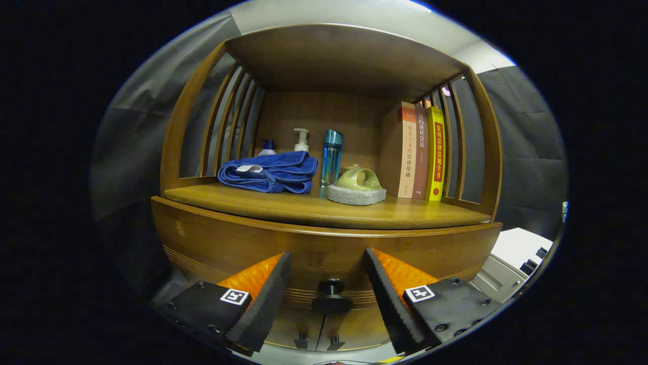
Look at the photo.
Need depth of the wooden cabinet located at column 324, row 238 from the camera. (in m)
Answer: approximately 0.145 metres
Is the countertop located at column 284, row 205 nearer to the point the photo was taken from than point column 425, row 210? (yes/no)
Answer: yes
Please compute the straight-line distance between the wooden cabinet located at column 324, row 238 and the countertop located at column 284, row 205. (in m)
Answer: approximately 0.086 metres
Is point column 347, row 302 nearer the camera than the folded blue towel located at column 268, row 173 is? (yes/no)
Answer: yes
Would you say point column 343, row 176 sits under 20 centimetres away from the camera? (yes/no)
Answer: no
